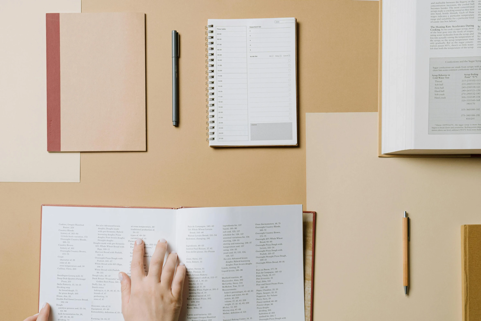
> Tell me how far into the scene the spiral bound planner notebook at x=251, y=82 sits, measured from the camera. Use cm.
That's 46.7 cm.
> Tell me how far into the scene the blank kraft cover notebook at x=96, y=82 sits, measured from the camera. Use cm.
That's 46.8 cm.
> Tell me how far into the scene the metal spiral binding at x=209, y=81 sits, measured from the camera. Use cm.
That's 46.6 cm.
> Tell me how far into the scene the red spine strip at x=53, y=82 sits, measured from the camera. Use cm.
That's 47.0 cm.
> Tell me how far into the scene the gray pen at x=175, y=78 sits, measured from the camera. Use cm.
That's 46.6 cm.
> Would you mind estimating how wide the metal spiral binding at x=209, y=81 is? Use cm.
roughly 1.2 cm
